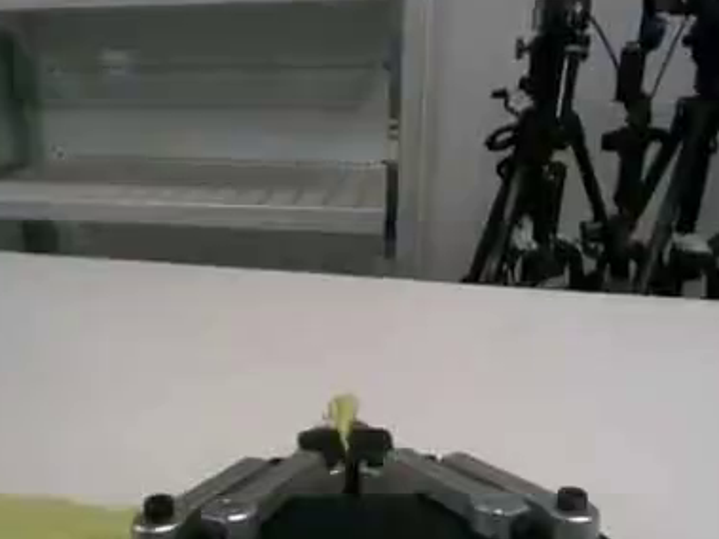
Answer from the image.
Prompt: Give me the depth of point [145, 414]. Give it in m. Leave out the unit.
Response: 0.377

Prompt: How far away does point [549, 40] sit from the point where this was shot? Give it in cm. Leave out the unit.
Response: 101.8

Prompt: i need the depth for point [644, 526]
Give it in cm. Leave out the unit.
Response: 29.3

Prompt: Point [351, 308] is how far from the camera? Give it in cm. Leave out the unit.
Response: 53.0

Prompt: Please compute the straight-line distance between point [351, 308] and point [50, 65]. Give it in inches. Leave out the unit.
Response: 49.3

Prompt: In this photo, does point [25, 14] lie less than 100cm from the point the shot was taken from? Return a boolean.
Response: false

